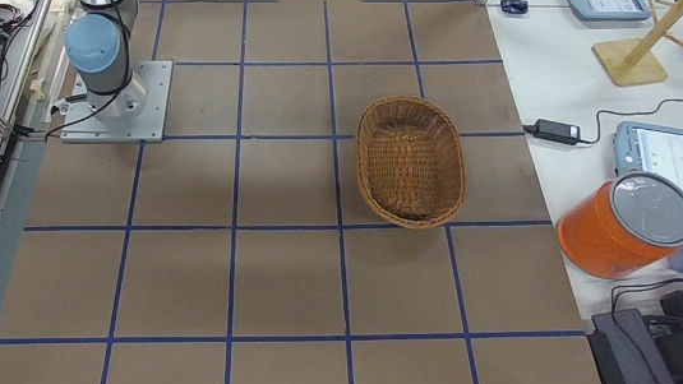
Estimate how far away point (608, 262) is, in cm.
99.8
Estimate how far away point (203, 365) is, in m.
0.92
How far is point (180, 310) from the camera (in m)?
0.98
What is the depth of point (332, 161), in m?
1.15
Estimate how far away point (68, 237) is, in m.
1.05
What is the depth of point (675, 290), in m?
1.05
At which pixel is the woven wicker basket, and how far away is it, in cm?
(410, 149), 114.1 cm
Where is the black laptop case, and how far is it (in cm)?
(645, 362), 90.1 cm
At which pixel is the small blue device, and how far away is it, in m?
(511, 5), 1.495 m
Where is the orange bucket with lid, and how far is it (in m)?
(628, 223), 0.919 m
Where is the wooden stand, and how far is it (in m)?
(628, 61), 1.369 m
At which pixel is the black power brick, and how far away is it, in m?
(541, 128), 1.266 m
